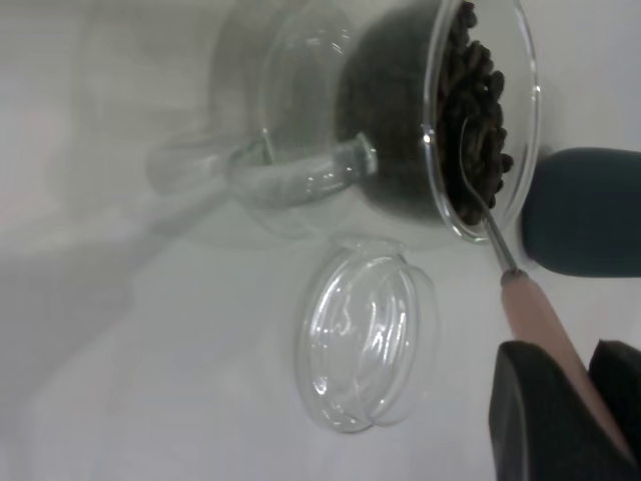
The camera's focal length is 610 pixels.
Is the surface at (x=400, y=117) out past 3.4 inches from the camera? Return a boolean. True
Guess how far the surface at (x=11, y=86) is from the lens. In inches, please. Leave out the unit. 7
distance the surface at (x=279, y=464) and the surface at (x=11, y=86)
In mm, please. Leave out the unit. 181
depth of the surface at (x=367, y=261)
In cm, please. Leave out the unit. 30
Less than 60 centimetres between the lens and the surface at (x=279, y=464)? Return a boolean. True
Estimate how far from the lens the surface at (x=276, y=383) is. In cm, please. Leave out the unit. 26
